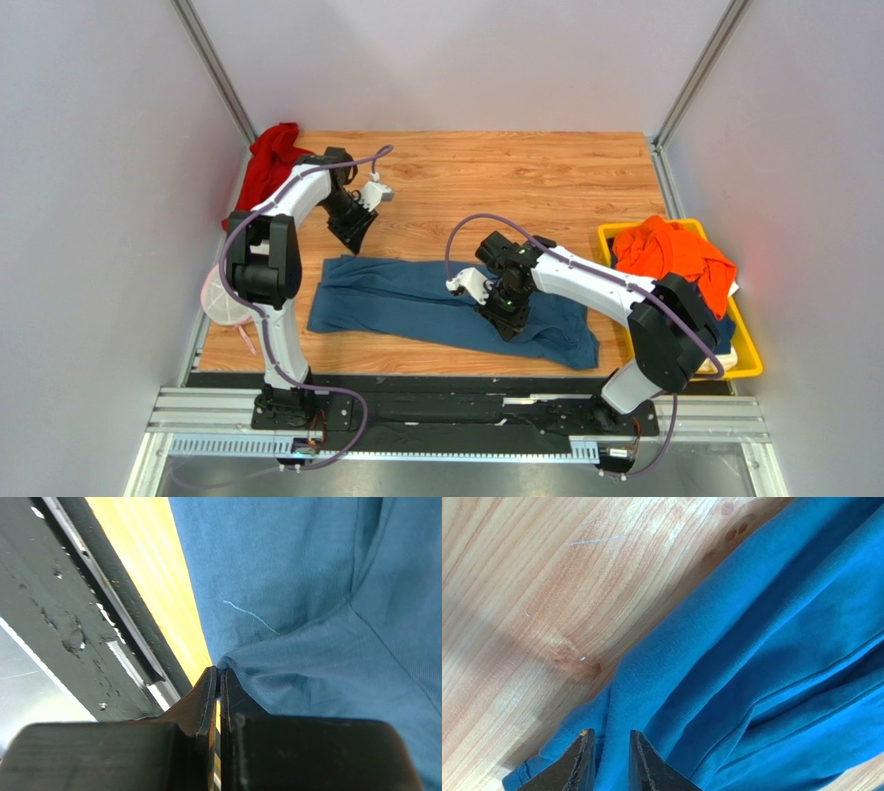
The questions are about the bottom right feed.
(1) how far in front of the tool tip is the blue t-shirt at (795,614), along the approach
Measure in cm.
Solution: 6.0 cm
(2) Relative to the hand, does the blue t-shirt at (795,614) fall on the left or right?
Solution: right
